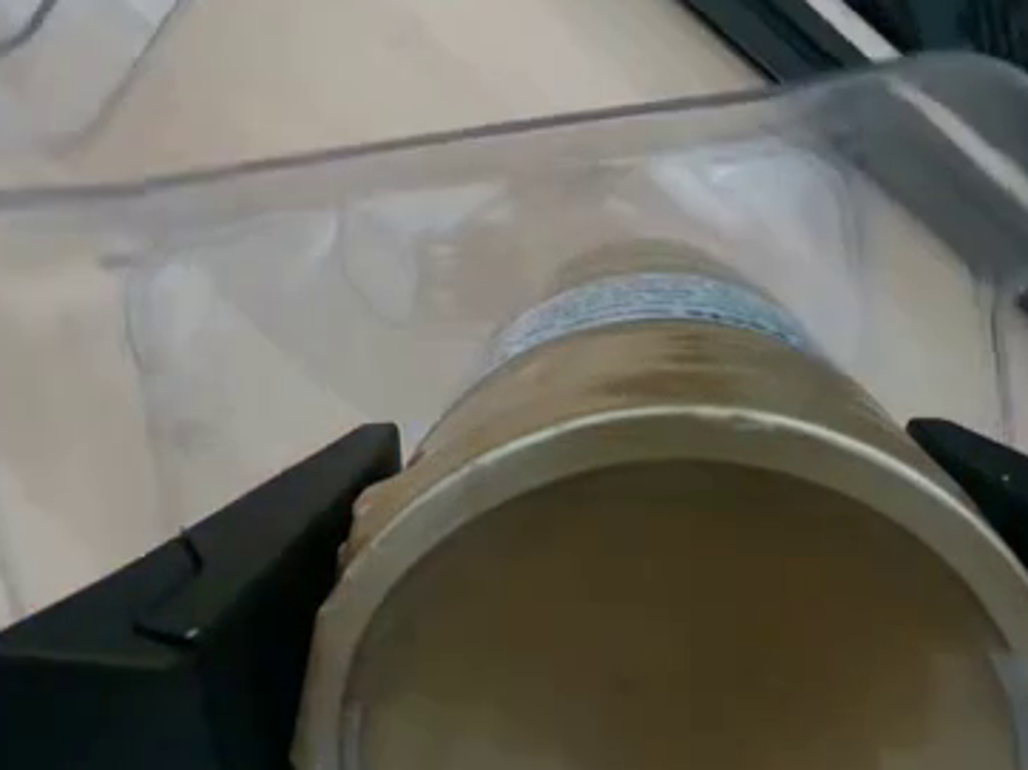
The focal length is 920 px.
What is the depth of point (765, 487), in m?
0.069
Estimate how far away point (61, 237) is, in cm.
28.7
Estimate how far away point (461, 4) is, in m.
0.278
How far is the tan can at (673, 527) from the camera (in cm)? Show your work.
Real size: about 4.8 cm
Edge pixels: (353, 527), (986, 527)
Apparent size = 986 - 353 = 633 px
Depth = focal length * real size / apparent size = 920 * 4.8 / 633 = 7.0 cm
